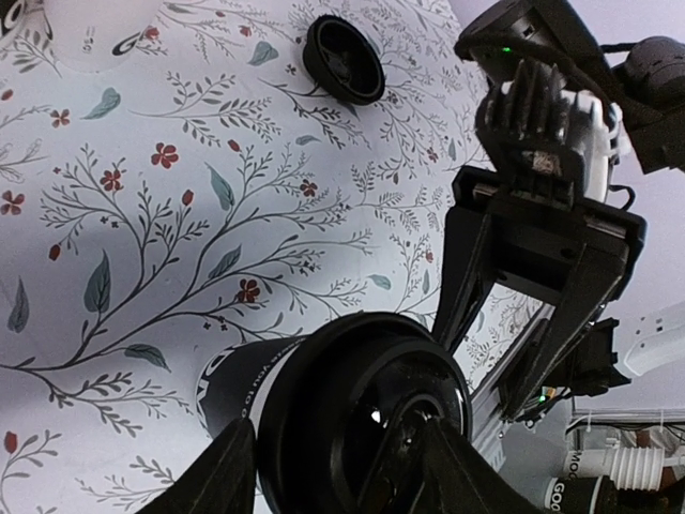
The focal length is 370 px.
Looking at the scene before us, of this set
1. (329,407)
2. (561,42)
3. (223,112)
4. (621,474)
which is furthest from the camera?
(621,474)

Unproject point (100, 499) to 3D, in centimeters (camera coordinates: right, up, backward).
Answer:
(-12.5, -13.0, -13.2)

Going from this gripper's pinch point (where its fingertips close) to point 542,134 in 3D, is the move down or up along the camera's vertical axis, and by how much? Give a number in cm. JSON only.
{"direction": "up", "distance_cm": 8.3}

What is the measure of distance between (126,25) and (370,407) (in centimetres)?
20.2

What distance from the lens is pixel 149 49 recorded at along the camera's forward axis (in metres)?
0.191

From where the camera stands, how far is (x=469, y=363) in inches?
14.17

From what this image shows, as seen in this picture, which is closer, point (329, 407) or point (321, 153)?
point (329, 407)

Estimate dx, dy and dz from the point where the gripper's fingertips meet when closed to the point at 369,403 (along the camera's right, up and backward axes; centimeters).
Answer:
(0.8, 0.9, -0.4)

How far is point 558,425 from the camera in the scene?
53.5 centimetres

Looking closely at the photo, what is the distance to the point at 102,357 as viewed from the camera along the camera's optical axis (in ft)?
0.502

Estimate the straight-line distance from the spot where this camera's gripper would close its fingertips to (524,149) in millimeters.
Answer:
98

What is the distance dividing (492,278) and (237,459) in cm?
16.6

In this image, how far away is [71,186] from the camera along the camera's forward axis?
0.155m

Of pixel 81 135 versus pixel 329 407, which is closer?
pixel 329 407

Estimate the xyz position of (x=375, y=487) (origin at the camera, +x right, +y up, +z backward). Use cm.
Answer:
(1.0, -6.8, -9.1)

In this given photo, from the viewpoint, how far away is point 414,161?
35.3 cm

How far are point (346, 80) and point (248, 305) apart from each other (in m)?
0.210

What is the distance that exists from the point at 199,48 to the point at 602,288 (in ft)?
0.899

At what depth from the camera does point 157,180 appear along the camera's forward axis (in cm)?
18.8

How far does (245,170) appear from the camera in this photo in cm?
22.8

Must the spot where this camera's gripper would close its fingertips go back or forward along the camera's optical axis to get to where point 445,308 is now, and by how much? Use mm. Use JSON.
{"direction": "forward", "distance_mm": 63}

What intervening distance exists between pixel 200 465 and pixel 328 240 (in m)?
0.205

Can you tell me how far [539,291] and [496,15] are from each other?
5.91 inches

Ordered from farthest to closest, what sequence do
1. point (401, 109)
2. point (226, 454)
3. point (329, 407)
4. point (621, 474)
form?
point (621, 474) → point (401, 109) → point (329, 407) → point (226, 454)

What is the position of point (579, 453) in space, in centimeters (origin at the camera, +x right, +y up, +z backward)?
(49.0, -41.2, -55.6)

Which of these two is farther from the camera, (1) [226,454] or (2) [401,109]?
(2) [401,109]

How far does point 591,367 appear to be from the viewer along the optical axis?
352 millimetres
